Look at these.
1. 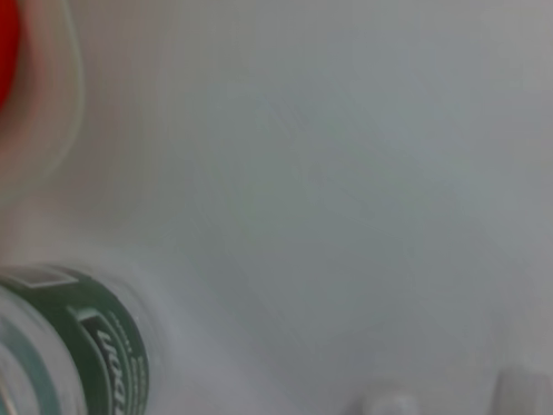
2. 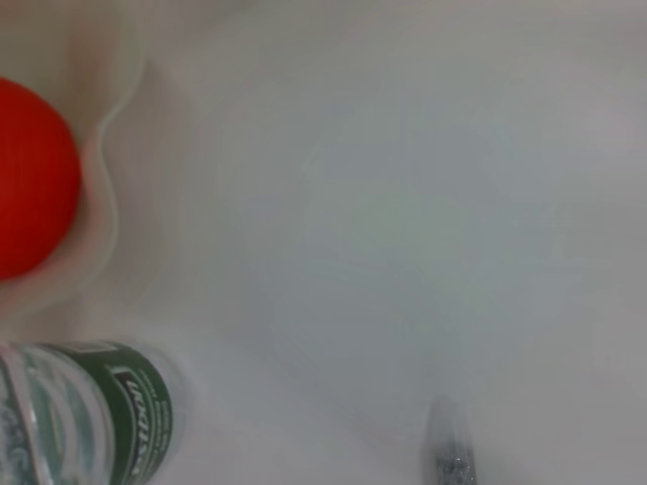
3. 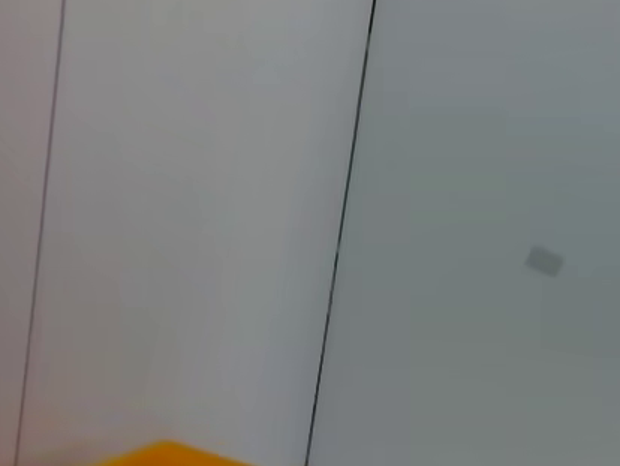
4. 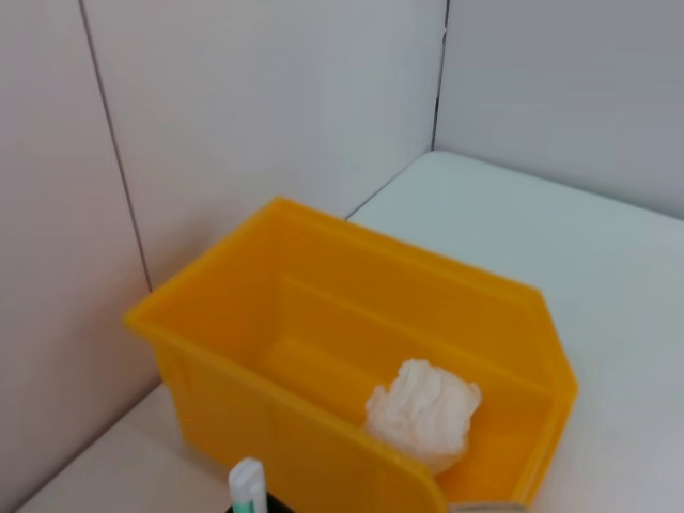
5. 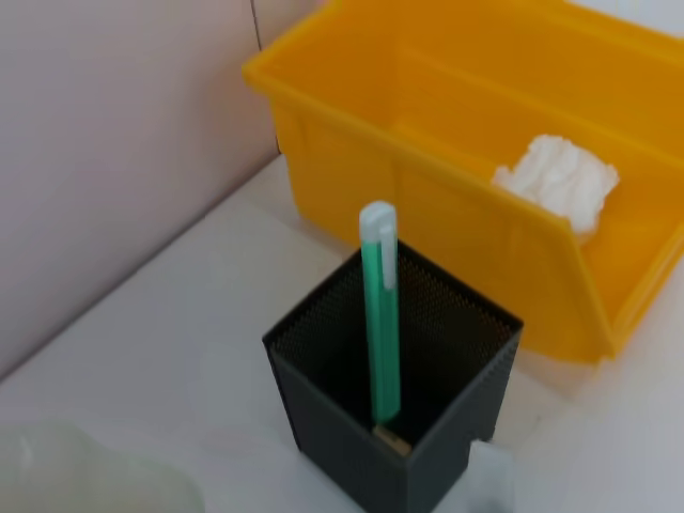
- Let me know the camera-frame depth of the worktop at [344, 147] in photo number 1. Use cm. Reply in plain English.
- The camera is 20.1 centimetres from the worktop at [344, 147] in photo number 1.
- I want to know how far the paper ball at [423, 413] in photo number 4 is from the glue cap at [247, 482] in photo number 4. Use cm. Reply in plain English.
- Roughly 13.6 centimetres in a straight line.
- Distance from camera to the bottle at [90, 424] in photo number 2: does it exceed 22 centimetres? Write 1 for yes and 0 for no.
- 0
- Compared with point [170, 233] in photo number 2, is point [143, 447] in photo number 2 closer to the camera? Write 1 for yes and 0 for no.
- 1
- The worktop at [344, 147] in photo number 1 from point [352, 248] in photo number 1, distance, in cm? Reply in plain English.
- Straight line: 3.0 centimetres.
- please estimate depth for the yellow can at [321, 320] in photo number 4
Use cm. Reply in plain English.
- The yellow can at [321, 320] in photo number 4 sits about 45.5 centimetres away.
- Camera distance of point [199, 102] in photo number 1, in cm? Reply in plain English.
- 20.3 centimetres or so.
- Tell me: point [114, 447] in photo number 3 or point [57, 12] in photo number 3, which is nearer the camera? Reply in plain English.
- Point [57, 12] in photo number 3, I think.
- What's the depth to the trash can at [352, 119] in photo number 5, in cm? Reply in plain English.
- 29.9 centimetres or so.
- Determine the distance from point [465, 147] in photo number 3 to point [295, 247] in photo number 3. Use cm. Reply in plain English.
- Roughly 17.8 centimetres.
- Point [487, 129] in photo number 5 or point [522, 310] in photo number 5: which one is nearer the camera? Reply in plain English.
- It's point [522, 310] in photo number 5.
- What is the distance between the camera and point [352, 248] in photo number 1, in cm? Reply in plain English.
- 20.0 centimetres or so.
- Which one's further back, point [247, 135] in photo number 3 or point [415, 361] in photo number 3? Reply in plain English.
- Point [415, 361] in photo number 3, it's more distant.
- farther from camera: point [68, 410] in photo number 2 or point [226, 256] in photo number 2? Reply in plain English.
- Point [226, 256] in photo number 2 is more distant.
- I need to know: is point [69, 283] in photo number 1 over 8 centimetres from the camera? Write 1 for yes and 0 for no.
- 1
